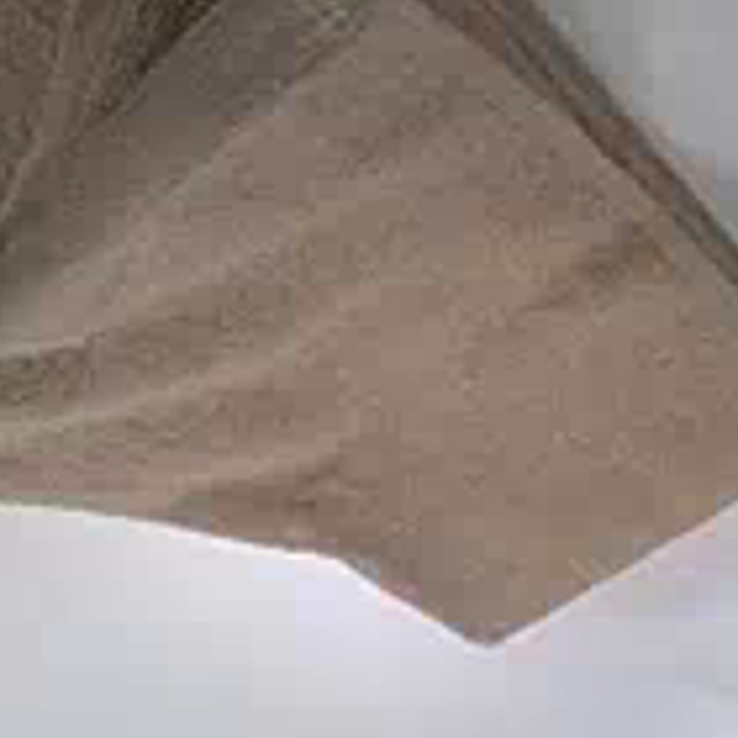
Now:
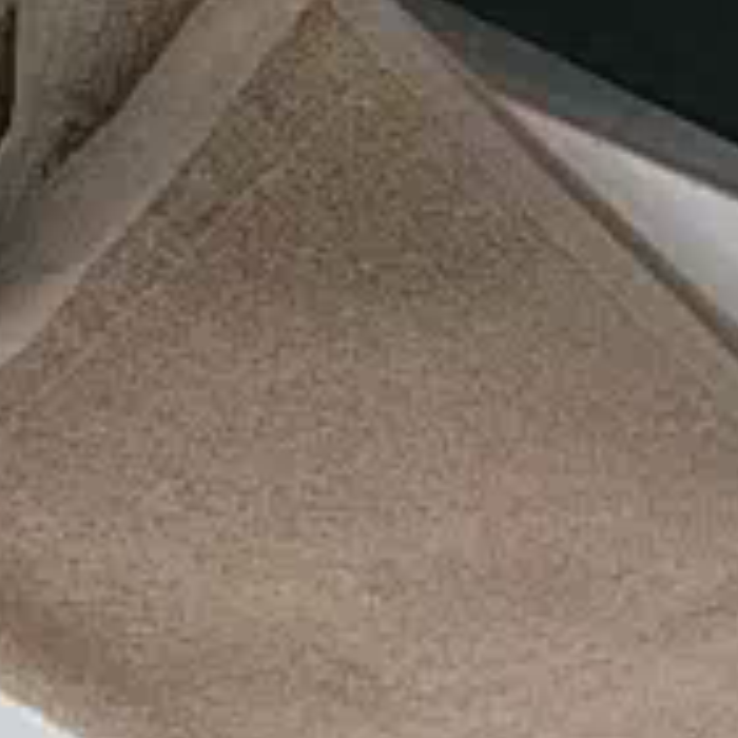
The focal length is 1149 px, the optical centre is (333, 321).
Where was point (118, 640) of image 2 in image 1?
out of view
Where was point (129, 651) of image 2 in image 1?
out of view
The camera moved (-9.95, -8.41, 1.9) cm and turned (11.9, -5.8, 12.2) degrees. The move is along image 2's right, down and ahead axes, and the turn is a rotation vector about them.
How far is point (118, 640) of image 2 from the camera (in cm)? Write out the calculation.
Match in image 1: out of view, so can't triangulate
Depth ≈ 28.9 cm
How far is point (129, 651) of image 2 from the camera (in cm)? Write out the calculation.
Match in image 1: out of view, so can't triangulate
Depth ≈ 29.1 cm
